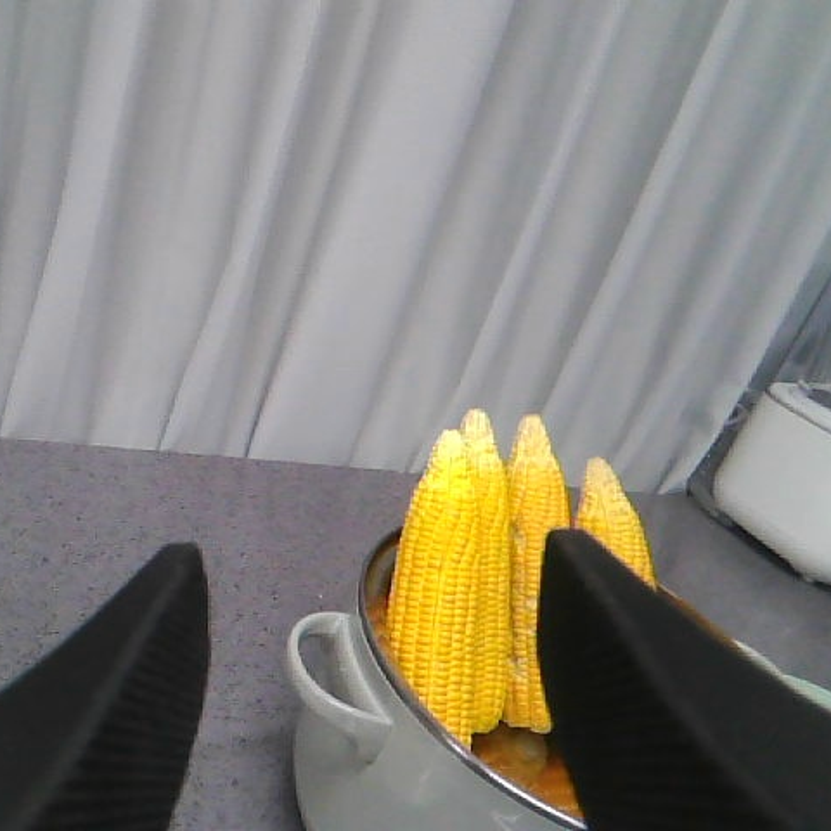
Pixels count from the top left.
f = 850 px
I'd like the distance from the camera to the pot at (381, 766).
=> 37.8 cm
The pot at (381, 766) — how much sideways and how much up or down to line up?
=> 0.9 cm right, 22.4 cm down
